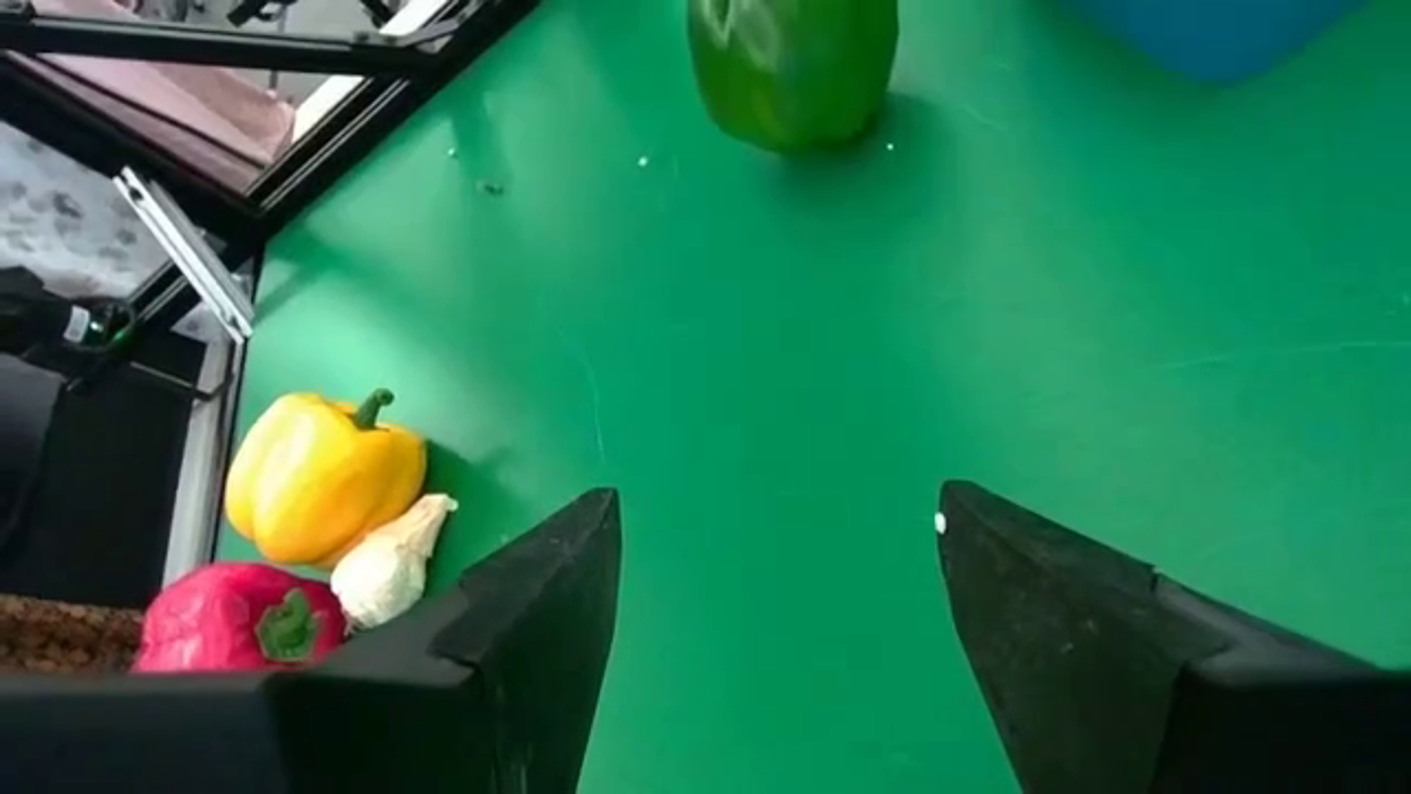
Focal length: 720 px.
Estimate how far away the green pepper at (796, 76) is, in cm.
28.9
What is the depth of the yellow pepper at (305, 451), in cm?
34.9
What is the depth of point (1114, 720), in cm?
6.7
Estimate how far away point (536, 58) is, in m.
0.500
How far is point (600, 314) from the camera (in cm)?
34.9
